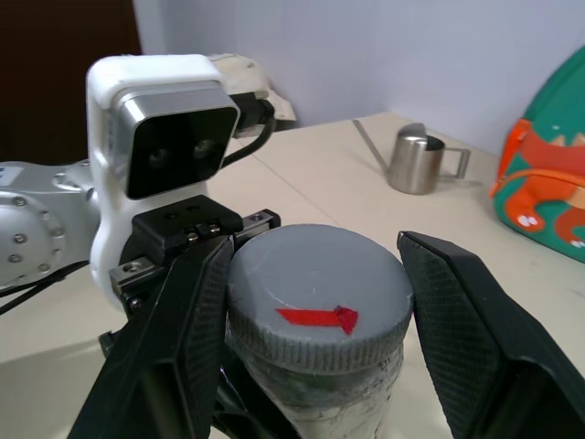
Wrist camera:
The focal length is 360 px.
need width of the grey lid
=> about 43 millimeters
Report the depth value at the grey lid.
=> about 95 millimeters
